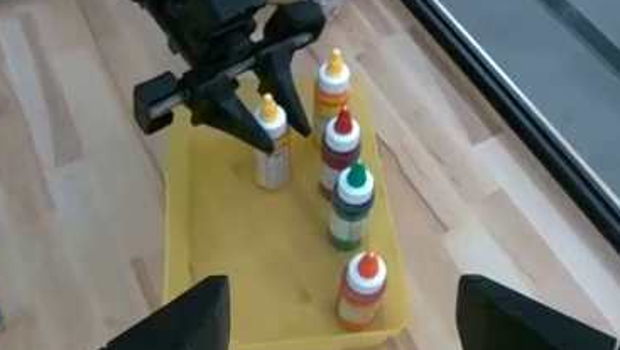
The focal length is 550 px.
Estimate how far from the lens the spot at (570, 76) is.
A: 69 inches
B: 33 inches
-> A
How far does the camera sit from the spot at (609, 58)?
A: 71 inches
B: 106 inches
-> A
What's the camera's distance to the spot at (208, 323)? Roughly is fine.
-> 3 inches
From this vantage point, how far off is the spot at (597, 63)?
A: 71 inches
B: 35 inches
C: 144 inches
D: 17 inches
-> A
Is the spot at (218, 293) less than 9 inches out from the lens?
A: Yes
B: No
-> A
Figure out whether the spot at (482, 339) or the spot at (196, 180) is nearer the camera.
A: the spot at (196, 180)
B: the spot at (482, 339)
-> B
